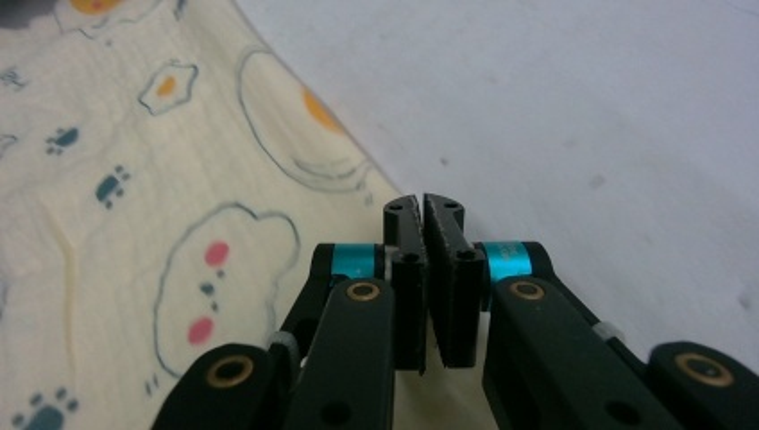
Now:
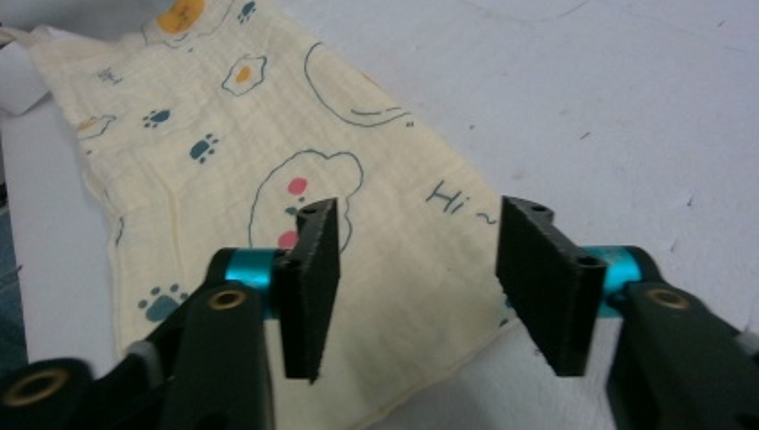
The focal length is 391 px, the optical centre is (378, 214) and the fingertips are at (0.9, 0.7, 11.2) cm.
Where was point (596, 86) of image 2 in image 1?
[618, 102]
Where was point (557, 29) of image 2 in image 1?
[568, 9]
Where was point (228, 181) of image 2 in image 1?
[136, 238]
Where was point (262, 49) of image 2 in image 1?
[193, 54]
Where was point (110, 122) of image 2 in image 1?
[8, 146]
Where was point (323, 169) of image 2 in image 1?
[250, 233]
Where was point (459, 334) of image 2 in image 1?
out of view
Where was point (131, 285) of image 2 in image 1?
[7, 392]
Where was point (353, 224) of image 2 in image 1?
[279, 314]
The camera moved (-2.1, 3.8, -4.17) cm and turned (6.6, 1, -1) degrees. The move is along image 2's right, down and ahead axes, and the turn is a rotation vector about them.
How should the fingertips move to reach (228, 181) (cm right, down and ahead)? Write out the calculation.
Match in image 1: (136, 238)
Lens distortion: small
Without the rotation = (136, 238) rotated by (-6.6, -1, 1) degrees = (122, 280)
Parallax in x = 122 − 228 = -106 px
Pixels from centre = 122 − 378 = -256 px
Depth = (focal length × move right − pixels from centre × move ahead) / parallax = (391 × (-2.1) − (-256) × (-4.17)) / (-106) = (-821.1 − 1067.52) / (-106) = -1888.62 / (-106) = 17.8 cm
Right of the camera = (x − centre x) × depth / focal length = (228 − 378) × 17.8 / 391 = -6.8 cm
Down from the camera = (y − centre y) × depth / focal length = (181 − 214) × 17.8 / 391 = -1.5 cm
From the fingertips = (right, down, depth) − fingertips = (-6.8, -1.5, 17.8) − (0.9, 0.7, 11.2) = (-7.7, -2.2, 6.6) cm
Between the fingers? no
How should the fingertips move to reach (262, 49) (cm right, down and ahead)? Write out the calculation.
Match in image 1: (193, 54)
Lens distortion: small
Without the rotation = (193, 54) rotated by (-6.6, -1, 1) degrees = (194, 100)
Parallax in x = 194 − 262 = -68 px
Pixels from centre = 194 − 378 = -184 px
Depth = (focal length × move right − pixels from centre × move ahead) / parallax = (391 × (-2.1) − (-184) × (-4.17)) / (-68) = (-821.1 − 767.28) / (-68) = -1588.38 / (-68) = 23.4 cm
Right of the camera = (x − centre x) × depth / focal length = (262 − 378) × 23.4 / 391 = -6.9 cm
Down from the camera = (y − centre y) × depth / focal length = (49 − 214) × 23.4 / 391 = -9.9 cm
From the fingertips = (right, down, depth) − fingertips = (-6.9, -9.9, 23.4) − (0.9, 0.7, 11.2) = (-7.8, -10.6, 12.2) cm
Between the fingers? no
